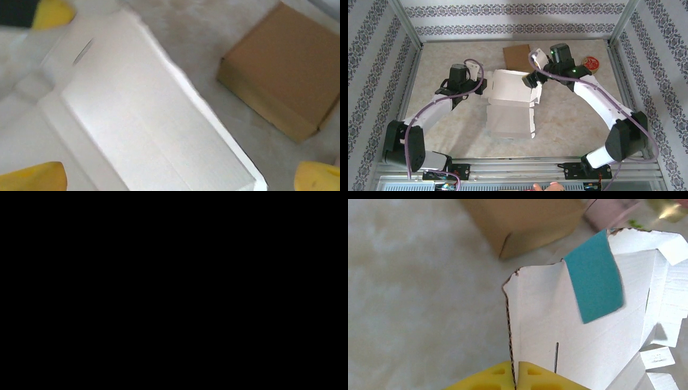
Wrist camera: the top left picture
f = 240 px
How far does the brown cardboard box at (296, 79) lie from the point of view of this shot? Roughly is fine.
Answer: 12 inches.
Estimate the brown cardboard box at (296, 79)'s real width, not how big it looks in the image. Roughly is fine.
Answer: 6 inches.
